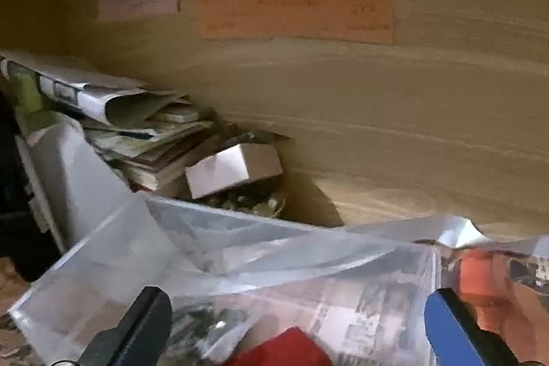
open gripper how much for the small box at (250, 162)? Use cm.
3.5 cm.

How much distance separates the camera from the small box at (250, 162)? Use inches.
13.8 in.

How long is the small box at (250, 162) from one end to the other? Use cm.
9.5 cm.

